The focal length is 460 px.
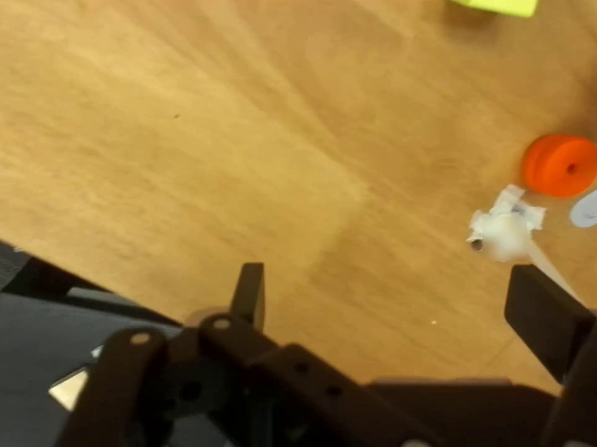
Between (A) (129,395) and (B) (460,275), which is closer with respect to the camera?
(A) (129,395)

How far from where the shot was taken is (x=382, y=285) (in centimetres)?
30.3

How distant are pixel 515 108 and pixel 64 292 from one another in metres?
0.549

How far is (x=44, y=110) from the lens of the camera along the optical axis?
0.759 feet

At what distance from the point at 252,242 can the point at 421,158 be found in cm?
11.4

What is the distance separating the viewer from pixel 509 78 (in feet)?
0.858

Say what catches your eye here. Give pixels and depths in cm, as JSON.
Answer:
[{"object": "orange grooved disc", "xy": [562, 167], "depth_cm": 26.6}]

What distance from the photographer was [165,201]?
25.9 cm

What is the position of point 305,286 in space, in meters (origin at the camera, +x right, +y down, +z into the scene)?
(0.005, 0.041, 0.295)

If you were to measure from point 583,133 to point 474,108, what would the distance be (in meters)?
0.076

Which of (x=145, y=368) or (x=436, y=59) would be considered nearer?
(x=145, y=368)

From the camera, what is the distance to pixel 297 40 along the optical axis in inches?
9.31

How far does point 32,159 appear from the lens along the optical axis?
0.240 m

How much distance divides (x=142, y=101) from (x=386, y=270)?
17.9 cm

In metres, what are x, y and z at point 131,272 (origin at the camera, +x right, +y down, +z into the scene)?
(-0.100, 0.030, 0.273)

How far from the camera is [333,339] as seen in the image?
12.37 inches

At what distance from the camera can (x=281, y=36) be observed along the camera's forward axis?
0.234m

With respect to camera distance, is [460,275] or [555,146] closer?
[555,146]
